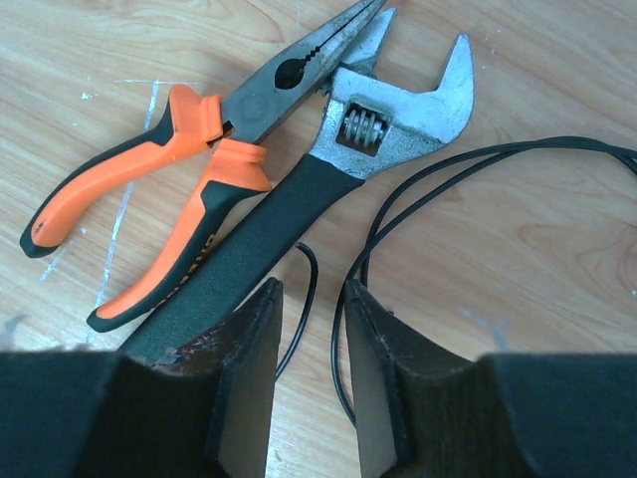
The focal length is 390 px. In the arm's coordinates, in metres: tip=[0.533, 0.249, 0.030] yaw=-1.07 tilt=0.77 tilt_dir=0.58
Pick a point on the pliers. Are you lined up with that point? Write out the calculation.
Pliers: at (195, 119)
Spot straight below the gripper: (300, 283)
Gap right in the image ≈ -0.033 m
Gap up in the image ≈ 0.060 m
Image right, in the arm's axes = (cos(yaw), sin(yaw)) = (cos(-1.07), sin(-1.07)) = (0.480, -0.877)
Image up, in the arm's axes = (-sin(yaw), cos(yaw)) = (0.877, 0.480)
Move = gap right × image right + gap up × image up = -0.033 × (0.480, -0.877) + 0.060 × (0.877, 0.480) = (0.037, 0.058) m
Goal = tip + move = (0.533, 0.249) + (0.037, 0.058) = (0.570, 0.307) m
Length of the move = √(0.037² + 0.058²) = 0.069 m
Lined up (within 0.02 m)? 0.069 ≥ 0.02, so no
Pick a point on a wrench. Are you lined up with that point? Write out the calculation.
Wrench: at (379, 126)
Spot straight below the gripper: (300, 283)
Gap right in the image ≈ 0.029 m
Gap up in the image ≈ 0.059 m
Image right, in the arm's axes = (cos(yaw), sin(yaw)) = (cos(-1.07), sin(-1.07)) = (0.480, -0.877)
Image up, in the arm's axes = (-sin(yaw), cos(yaw)) = (0.877, 0.480)
Move = gap right × image right + gap up × image up = 0.029 × (0.480, -0.877) + 0.059 × (0.877, 0.480) = (0.066, 0.003) m
Goal = tip + move = (0.533, 0.249) + (0.066, 0.003) = (0.599, 0.252) m
Length of the move = √(0.066² + 0.003²) = 0.066 m
Lined up (within 0.02 m)? 0.066 ≥ 0.02, so no
